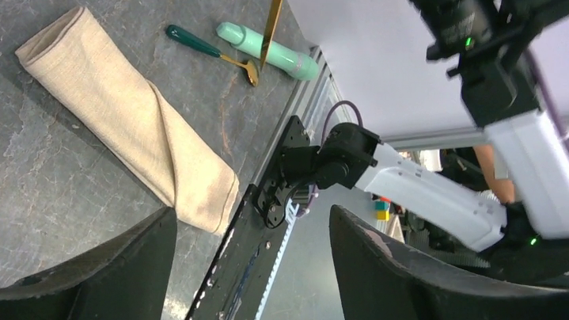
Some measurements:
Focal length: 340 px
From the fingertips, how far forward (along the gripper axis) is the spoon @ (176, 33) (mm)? 289 millimetres
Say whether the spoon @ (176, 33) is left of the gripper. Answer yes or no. Yes
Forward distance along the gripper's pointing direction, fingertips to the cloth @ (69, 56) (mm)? 154 millimetres
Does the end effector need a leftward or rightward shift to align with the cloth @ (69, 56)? Left
